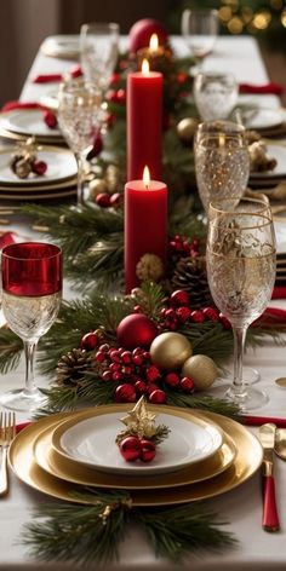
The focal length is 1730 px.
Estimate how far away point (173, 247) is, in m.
2.871
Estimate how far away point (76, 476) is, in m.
2.185
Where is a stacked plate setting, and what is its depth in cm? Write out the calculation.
Location: (155, 482)
Opposite edges: (10, 455), (259, 457)
Span in pixels = sqrt((259 - 10)**2 + (457 - 455)**2) = 249 px
Actual span ~ 32.0 cm
Depth = focal length * actual span / span in pixels = 1730 * 32.0 / 249 = 222.3 cm
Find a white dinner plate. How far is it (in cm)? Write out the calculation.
Location: (108, 454)
Opposite edges: (52, 443), (221, 444)
Span in pixels = sqrt((221 - 52)**2 + (444 - 443)**2) = 169 px
Actual span ~ 21.9 cm
Depth = focal length * actual span / span in pixels = 1730 * 21.9 / 169 = 224.2 cm
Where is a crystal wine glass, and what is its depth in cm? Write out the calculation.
Location: (240, 282)
Opposite edges: (240, 212), (245, 410)
Span in pixels = sqrt((245 - 240)**2 + (410 - 212)**2) = 198 px
Actual span ~ 27.5 cm
Depth = focal length * actual span / span in pixels = 1730 * 27.5 / 198 = 240.3 cm
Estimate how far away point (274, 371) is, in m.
2.599
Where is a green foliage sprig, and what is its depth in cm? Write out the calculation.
Location: (113, 528)
Opposite edges: (23, 532), (229, 532)
Span in pixels = 229 - 23 = 206 px
Actual span ~ 24.9 cm
Depth = focal length * actual span / span in pixels = 1730 * 24.9 / 206 = 209.1 cm
